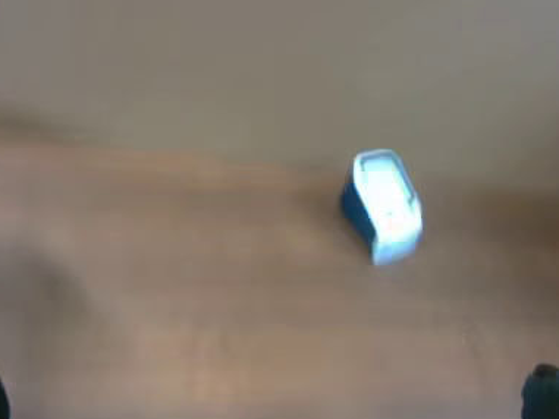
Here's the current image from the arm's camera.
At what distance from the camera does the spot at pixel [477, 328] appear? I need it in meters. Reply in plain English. The camera sees the spot at pixel [477, 328] at a depth of 0.645 m.
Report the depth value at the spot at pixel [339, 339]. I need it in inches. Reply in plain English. From the lens, the spot at pixel [339, 339] is about 22.8 in away.
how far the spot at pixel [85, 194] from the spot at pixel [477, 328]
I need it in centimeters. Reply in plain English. A straight line from the spot at pixel [85, 194] to the spot at pixel [477, 328] would be 55.8 cm long.
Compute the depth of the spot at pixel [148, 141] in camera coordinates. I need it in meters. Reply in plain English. The spot at pixel [148, 141] sits 0.714 m from the camera.
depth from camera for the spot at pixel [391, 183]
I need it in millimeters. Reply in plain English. The estimated depth of the spot at pixel [391, 183] from the camera is 681 mm.
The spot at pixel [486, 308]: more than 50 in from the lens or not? no
